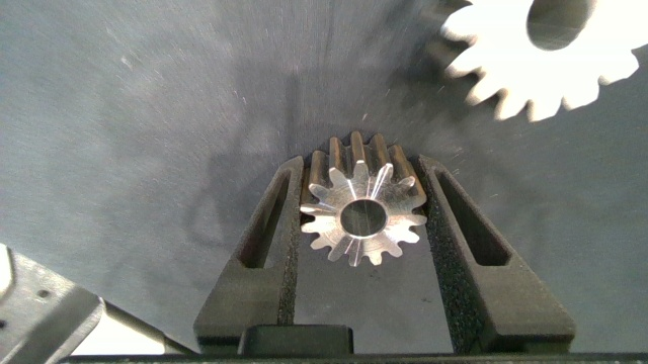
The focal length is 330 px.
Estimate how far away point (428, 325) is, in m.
0.172
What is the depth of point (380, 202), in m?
0.105
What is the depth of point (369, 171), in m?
0.102
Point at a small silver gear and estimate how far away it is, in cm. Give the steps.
Position in the image: (366, 217)
Edges: (351, 265), (381, 135)
Size in the image = sqrt((381 - 351)**2 + (265 - 135)**2) = 133 px
Actual size ~ 4.7 cm
Distance from the camera = focal length * actual size / size in the image = 330 * 4.7 / 133 = 11.7 cm
